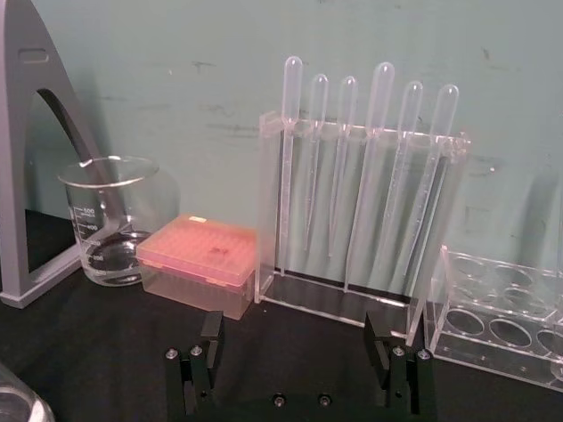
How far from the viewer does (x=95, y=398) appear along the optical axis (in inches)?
10.03

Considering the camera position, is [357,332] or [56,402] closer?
[56,402]

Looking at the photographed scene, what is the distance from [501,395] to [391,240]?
6.06 inches

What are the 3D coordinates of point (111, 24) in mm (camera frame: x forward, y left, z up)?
(357, 175, 193)

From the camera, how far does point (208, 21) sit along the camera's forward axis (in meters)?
0.33

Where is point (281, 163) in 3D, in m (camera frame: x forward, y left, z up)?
(0.361, 0.000, 0.049)

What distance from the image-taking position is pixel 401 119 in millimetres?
296

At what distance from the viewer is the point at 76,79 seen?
39.9 cm

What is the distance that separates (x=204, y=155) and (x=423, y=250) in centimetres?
25.0

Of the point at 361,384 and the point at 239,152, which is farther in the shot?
the point at 239,152

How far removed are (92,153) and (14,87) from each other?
0.340 ft

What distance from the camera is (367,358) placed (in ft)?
0.99

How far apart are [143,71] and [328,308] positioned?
0.31 metres

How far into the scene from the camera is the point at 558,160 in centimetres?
28.5

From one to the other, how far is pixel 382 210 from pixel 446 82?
0.414 feet

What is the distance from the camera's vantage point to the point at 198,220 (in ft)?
1.31

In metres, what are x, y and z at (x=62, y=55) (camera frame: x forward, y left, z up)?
(0.391, 0.248, 0.176)

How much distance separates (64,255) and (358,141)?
34.0 cm

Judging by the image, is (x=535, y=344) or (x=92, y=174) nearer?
(x=535, y=344)

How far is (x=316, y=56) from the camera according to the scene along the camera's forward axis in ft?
1.01

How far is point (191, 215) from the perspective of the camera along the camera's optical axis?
425mm
